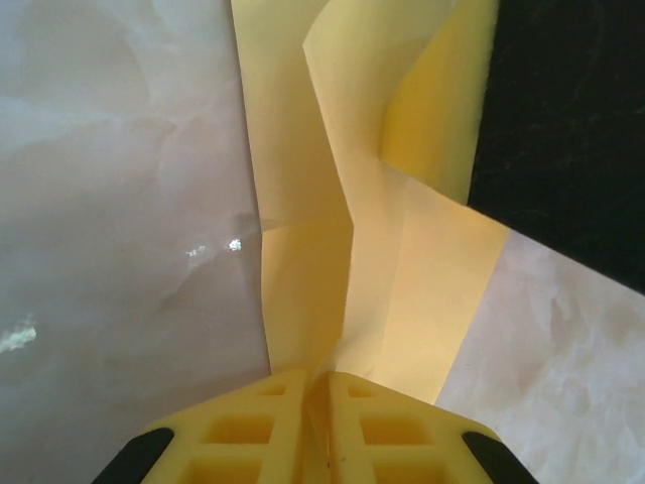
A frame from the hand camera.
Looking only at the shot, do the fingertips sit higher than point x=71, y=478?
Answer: Yes.
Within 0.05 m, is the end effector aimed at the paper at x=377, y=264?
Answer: Yes.
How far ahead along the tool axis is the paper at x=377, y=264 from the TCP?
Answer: 0.022 m.
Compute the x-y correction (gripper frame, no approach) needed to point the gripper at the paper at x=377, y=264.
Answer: Right by 0.015 m, up by 0.022 m.
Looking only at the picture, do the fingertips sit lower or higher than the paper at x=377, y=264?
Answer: Lower.
